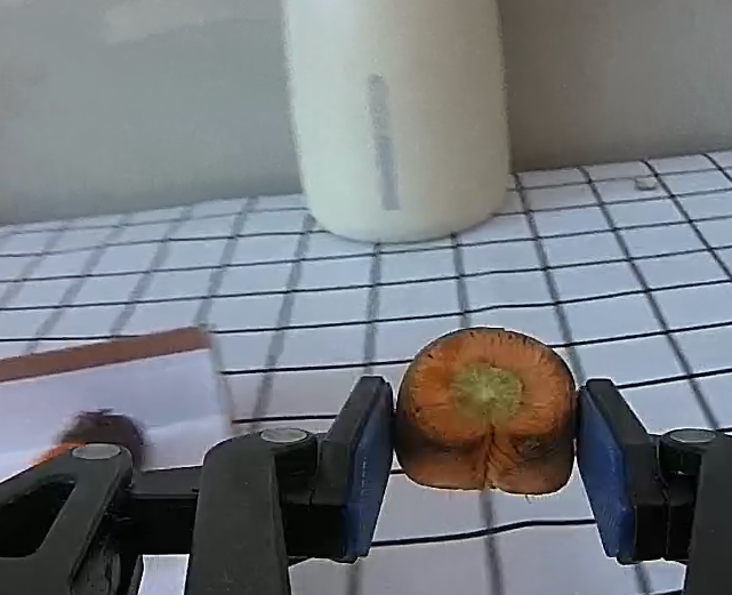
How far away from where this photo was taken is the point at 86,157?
63.7 cm

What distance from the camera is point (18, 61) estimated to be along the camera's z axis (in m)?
0.607

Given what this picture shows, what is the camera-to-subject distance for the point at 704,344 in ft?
1.247

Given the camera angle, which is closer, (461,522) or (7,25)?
(461,522)

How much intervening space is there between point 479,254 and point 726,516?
0.421 m

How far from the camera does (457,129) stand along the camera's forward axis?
495 millimetres

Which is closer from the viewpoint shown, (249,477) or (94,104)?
(249,477)

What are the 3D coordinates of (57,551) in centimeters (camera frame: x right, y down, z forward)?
(-3.1, 2.5, 7.9)

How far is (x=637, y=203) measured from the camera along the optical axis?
0.531m

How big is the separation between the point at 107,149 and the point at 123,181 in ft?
0.092

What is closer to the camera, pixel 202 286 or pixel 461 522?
pixel 461 522

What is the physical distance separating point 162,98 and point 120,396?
0.321 meters

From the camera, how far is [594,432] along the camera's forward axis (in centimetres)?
12.6

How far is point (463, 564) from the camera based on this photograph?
286 millimetres

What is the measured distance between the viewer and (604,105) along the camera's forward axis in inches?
23.45

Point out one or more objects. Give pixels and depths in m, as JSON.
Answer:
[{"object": "stiff carrot", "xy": [485, 425], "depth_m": 0.147}]

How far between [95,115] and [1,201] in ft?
0.384

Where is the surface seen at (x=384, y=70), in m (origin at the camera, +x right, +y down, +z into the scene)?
(0.009, -0.128, 0.471)
